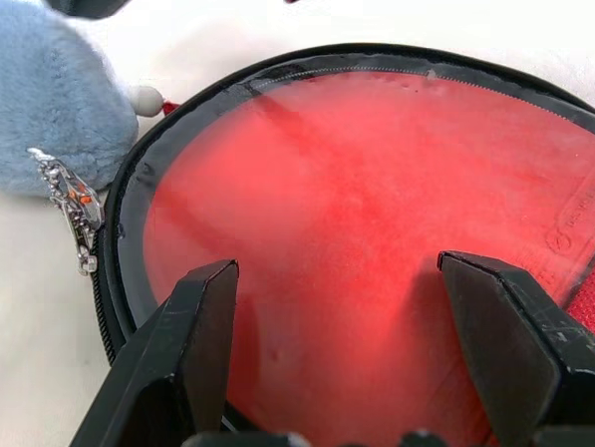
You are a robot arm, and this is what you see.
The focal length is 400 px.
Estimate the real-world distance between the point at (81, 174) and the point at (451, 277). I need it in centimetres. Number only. 13.9
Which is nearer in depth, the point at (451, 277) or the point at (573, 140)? point at (451, 277)
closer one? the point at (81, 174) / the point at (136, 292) point at (136, 292)
